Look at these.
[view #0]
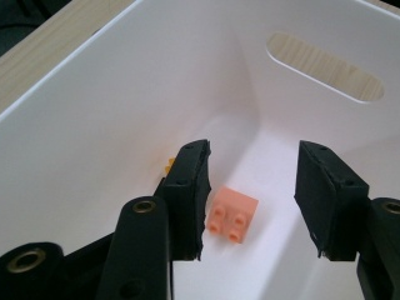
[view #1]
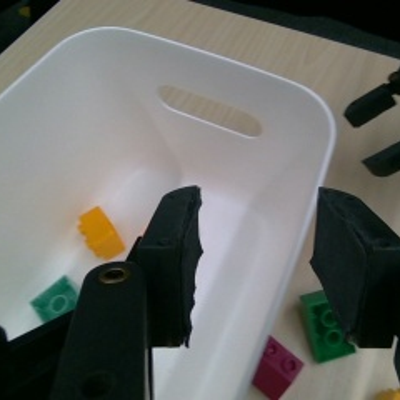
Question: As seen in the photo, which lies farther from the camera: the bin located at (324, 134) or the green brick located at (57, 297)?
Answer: The green brick.

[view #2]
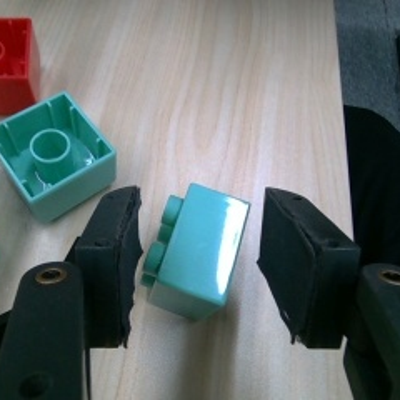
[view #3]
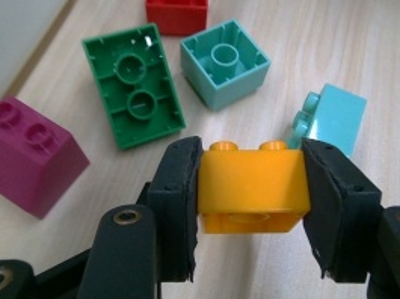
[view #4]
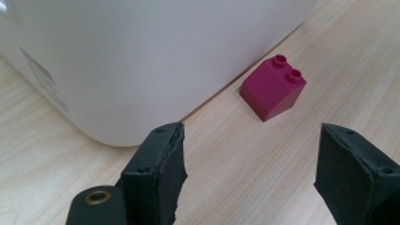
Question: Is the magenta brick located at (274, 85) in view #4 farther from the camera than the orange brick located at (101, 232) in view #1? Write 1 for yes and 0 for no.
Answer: 0

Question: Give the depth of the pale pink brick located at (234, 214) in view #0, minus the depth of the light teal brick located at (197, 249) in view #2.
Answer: 0.114 m.

